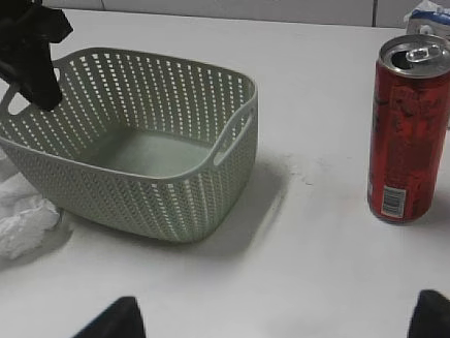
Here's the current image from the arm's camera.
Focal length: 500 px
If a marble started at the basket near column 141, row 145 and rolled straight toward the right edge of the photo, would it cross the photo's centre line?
yes
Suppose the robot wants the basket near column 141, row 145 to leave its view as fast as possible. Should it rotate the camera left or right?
right
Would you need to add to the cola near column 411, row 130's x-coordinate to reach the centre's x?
no
